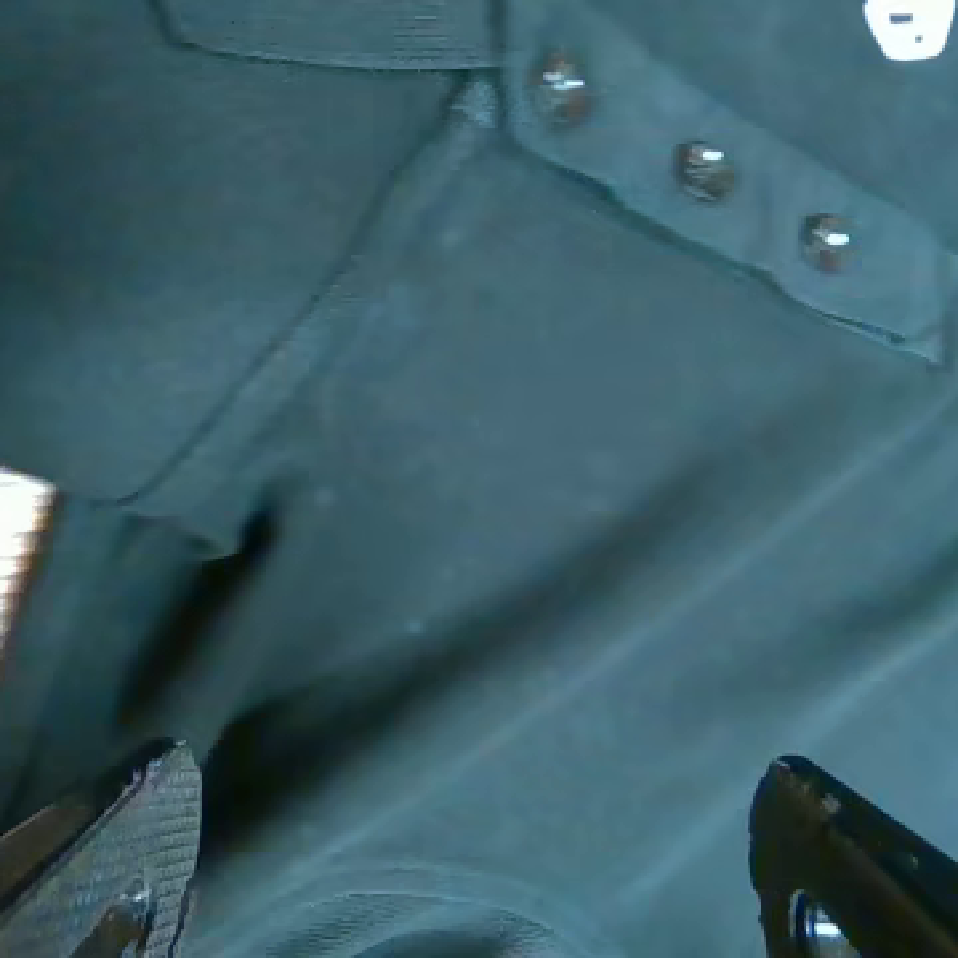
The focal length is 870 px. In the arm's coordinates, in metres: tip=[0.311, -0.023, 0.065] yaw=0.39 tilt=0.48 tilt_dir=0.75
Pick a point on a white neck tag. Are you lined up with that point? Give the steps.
White neck tag: pixel (914, 41)
Going straight down, the gripper lands at: (297, 555)
Error right in the image ≈ 0.145 m
Error up in the image ≈ 0.099 m
Image right, in the arm's axes = (cos(yaw), sin(yaw)) = (cos(0.39), sin(0.39)) = (0.925, 0.380)
Image up, in the arm's axes = (-sin(yaw), cos(yaw)) = (-0.380, 0.925)
Move = error right × image right + error up × image up = 0.145 × (0.925, 0.380) + 0.099 × (-0.380, 0.925) = (0.097, 0.147) m
New position = tip + move = (0.311, -0.023) + (0.097, 0.147) = (0.408, 0.124) m
Distance to move = √(0.097² + 0.147²) = 0.176 m
Lined up (within 0.02 m)? 0.176 ≥ 0.02, so no
